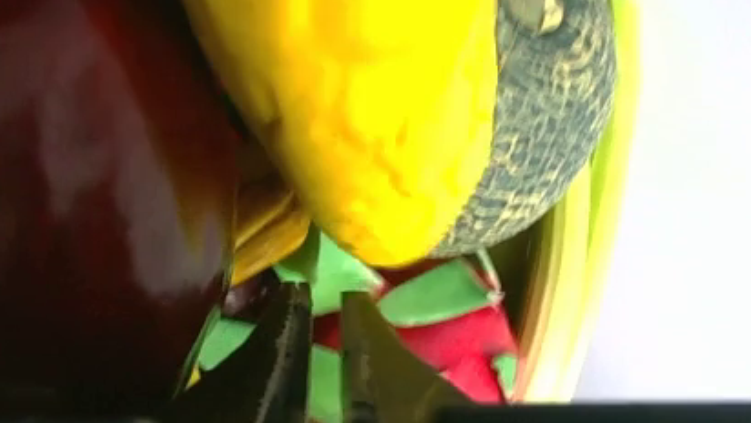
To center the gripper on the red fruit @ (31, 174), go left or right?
left
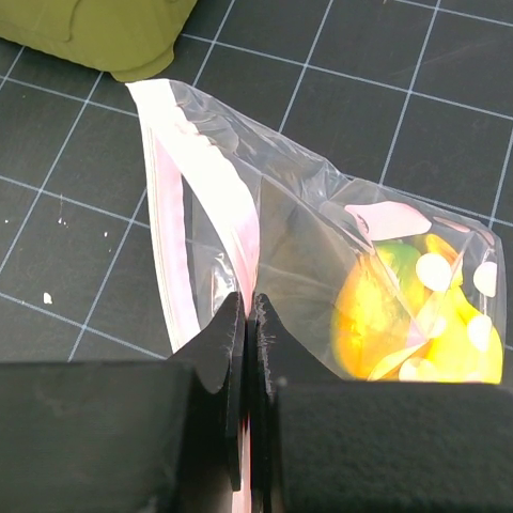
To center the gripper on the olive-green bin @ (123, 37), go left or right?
left
